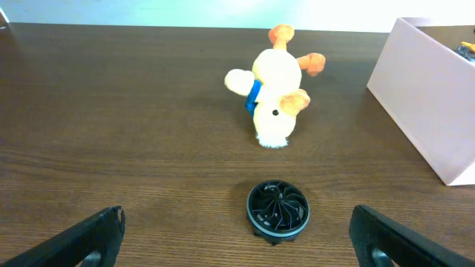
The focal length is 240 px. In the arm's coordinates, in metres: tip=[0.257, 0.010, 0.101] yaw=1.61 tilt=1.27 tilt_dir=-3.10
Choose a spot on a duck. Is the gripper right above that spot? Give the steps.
Duck: pixel (274, 93)
Where the gripper would land: below the image
Error right in the image: about 0.041 m
Error up in the image: about 0.179 m
Image right, in the arm's axes = (cos(yaw), sin(yaw)) = (cos(1.61), sin(1.61)) = (-0.039, 0.999)
Image up, in the arm's axes = (-sin(yaw), cos(yaw)) = (-0.999, -0.039)
Move = error right * image right + error up * image up = 0.041 * (-0.039, 0.999) + 0.179 * (-0.999, -0.039) = (-0.180, 0.034) m
New position = tip + move = (0.257, 0.010) + (-0.180, 0.034) = (0.077, 0.044) m
Distance to move = sqrt((-0.180)^2 + 0.034^2) = 0.183 m
Lined up (within 0.02 m)? 0.183 >= 0.02, so no
